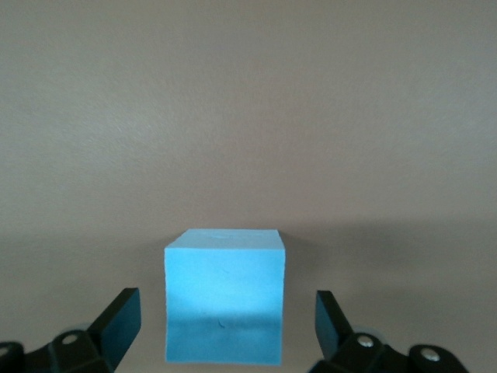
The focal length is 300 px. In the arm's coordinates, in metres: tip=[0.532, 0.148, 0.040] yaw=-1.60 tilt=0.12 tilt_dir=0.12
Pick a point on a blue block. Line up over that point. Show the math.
Blue block: pixel (224, 304)
Where the gripper would land: (230, 297)
Offset right in the image ≈ -0.002 m
Offset up in the image ≈ 0.003 m
Image right, in the arm's axes = (cos(yaw), sin(yaw)) = (cos(-1.60), sin(-1.60)) = (-0.029, -1.000)
Image up, in the arm's axes = (-sin(yaw), cos(yaw)) = (1.000, -0.029)
Move = offset right · image right + offset up · image up = -0.002 · (-0.029, -1.000) + 0.003 · (1.000, -0.029) = (0.003, 0.002) m
Target = tip + move = (0.532, 0.148) + (0.003, 0.002) = (0.535, 0.150) m
Length of the move = √(0.003² + 0.002²) = 0.004 m
Already lined up (within 0.02 m)? 0.004 < 0.02, so yes
